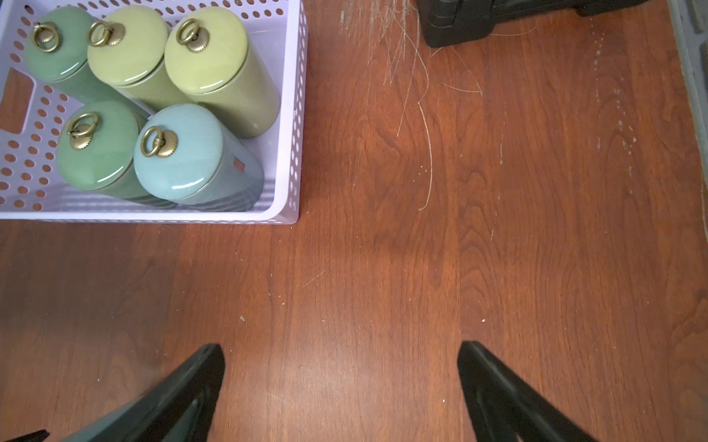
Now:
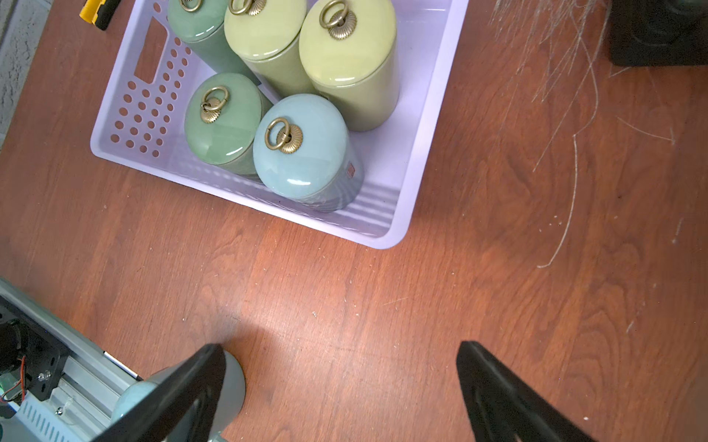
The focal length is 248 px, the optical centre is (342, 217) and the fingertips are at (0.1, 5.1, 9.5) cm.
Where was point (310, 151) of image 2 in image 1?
[188, 150]
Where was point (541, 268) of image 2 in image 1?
[422, 210]
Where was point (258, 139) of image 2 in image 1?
[136, 152]
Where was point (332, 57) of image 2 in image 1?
[195, 68]
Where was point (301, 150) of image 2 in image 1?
[178, 151]
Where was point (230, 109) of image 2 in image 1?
[103, 132]
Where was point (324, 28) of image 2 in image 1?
[182, 44]
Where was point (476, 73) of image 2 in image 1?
[338, 71]
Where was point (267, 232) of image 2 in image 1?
[181, 253]
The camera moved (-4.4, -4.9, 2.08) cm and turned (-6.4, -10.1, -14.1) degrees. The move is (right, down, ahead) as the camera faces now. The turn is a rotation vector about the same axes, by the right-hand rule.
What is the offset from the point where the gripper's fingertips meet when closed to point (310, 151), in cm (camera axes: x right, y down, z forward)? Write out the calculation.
Same point in image 1: (188, 150)
Lens distortion: small
With the camera's turn undone = (188, 150) rotated by (6.4, 10.1, 14.1) degrees = (260, 97)
Disparity in y = 97 - 151 = -54 px
Pixels from centre = 97 - 217 = -120 px
Depth = (focal length · move down - pixels from centre · move ahead) / disparity = (248 · (-4.9) - (-120) · 2.08) / (-54) = (-1215.2 - (-249.6)) / (-54) = -965.6 / (-54) = 17.9 cm
Right of the camera ≈ -2.3 cm
Down from the camera ≈ -4.5 cm
Offset = (right, down, depth) - fingertips = (-2.3, -4.5, 17.9) - (0.1, 5.1, 9.5) = (-2.4, -9.6, 8.4) cm
Between the fingers? no
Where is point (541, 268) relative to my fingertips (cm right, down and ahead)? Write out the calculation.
Same point in image 1: (422, 210)
Lens distortion: small
With the camera's turn undone = (422, 210) rotated by (6.4, 10.1, 14.1) degrees = (477, 208)
Disparity in x = 477 - 541 = -64 px
Pixels from centre = 477 - 342 = 135 px
Depth = (focal length · move right - pixels from centre · move ahead) / disparity = (248 · (-4.4) - 135 · 2.08) / (-64) = (-1091.2 - 280.8) / (-64) = -1372 / (-64) = 21.4 cm
Right of the camera ≈ 17.2 cm
Down from the camera ≈ 4.1 cm
Offset = (right, down, depth) - fingertips = (17.2, 4.1, 21.4) - (0.1, 5.1, 9.5) = (17.1, -1.0, 11.9) cm
Between the fingers? no
